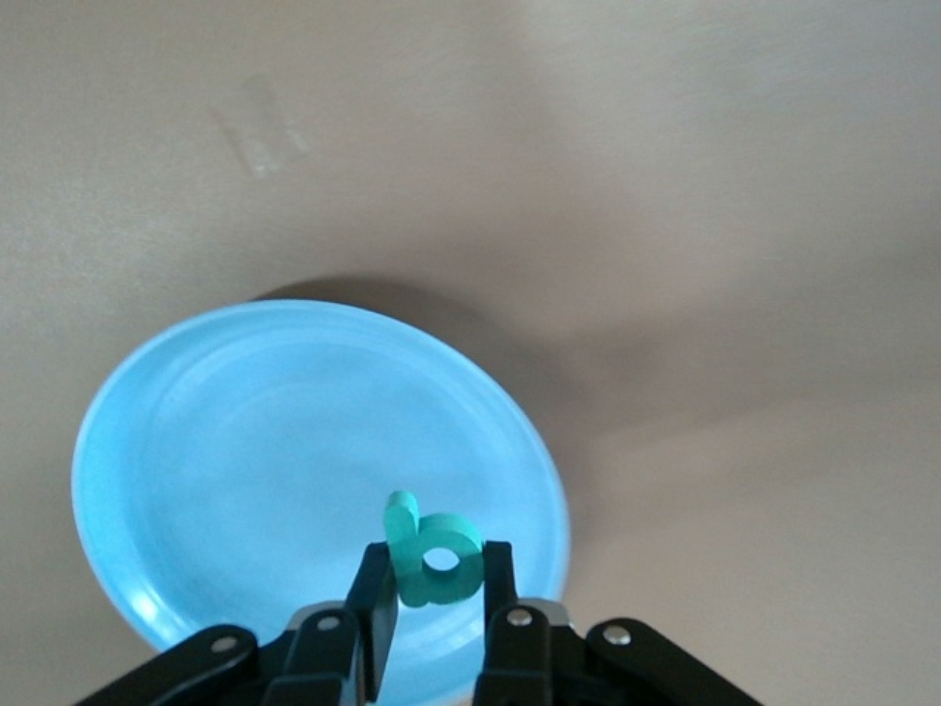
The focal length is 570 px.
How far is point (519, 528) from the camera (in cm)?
23.5
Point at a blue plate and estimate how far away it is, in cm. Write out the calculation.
Pixel: (246, 447)
Edge pixels: (74, 500), (535, 430)
Apparent span = sqrt((535 - 74)**2 + (500 - 430)**2) = 466 px
Physical span ~ 18.2 cm
Depth = focal length * physical span / apparent span = 570 * 18.2 / 466 = 22.3 cm
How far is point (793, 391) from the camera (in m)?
0.221
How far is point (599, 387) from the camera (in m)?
0.224
